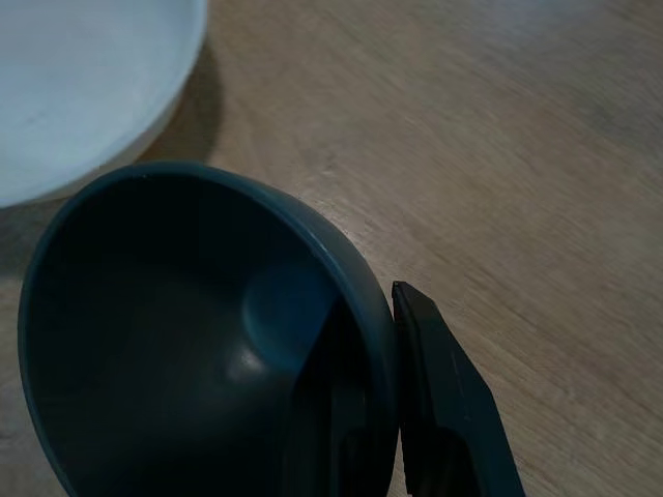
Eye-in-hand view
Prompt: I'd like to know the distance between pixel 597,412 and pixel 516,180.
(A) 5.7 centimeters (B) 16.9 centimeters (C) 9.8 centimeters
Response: C

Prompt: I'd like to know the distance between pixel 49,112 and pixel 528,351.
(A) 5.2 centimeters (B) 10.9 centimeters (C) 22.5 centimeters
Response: C

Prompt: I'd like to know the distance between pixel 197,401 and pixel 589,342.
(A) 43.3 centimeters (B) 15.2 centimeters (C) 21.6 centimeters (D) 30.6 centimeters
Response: B

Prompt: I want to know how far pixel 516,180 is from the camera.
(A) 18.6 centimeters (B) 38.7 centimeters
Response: A

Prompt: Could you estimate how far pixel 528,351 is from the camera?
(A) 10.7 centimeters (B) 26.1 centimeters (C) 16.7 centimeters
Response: C

